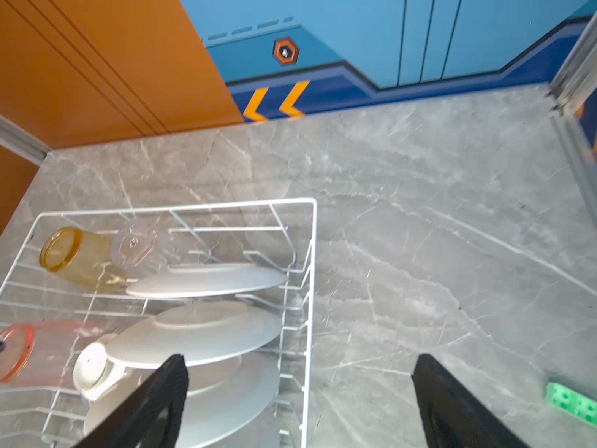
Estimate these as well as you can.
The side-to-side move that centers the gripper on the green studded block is 28 cm to the right.
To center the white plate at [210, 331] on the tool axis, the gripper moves 9 cm to the left and 11 cm down.
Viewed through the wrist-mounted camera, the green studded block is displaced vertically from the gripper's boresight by 18 cm down.
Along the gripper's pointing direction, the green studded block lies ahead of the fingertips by 8 cm.
